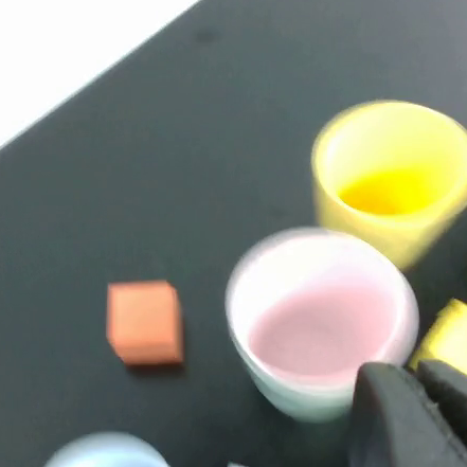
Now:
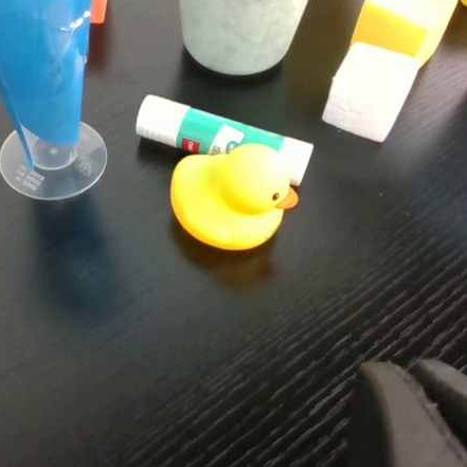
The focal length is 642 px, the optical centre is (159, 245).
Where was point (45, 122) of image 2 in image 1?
out of view
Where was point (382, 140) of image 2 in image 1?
out of view
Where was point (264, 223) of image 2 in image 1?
out of view
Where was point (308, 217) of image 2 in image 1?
out of view
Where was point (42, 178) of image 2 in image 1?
out of view
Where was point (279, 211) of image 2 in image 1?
out of view
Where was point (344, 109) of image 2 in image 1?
hidden
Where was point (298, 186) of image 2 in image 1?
out of view
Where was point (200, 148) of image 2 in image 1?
out of view
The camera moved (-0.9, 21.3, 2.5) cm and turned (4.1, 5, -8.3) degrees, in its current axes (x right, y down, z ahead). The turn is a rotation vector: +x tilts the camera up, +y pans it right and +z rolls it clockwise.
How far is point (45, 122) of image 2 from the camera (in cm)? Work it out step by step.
Match in image 1: out of view, so can't triangulate
Estimated depth: about 27.0 cm
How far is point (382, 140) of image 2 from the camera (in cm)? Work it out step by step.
Match in image 1: out of view, so can't triangulate
Estimated depth: about 32.2 cm
